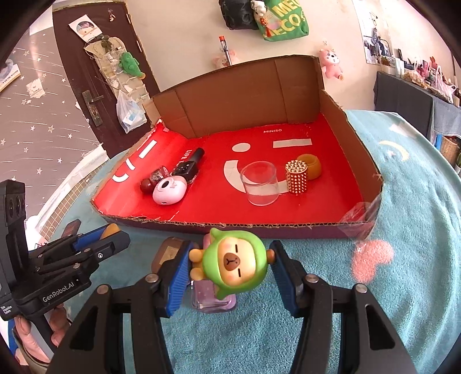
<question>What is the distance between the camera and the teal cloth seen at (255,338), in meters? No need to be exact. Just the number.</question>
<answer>0.11</answer>
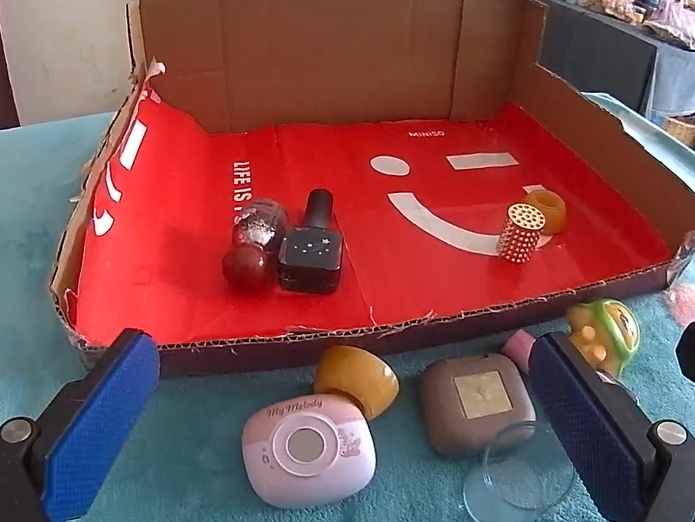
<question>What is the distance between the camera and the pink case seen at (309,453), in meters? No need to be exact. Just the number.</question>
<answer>0.15</answer>
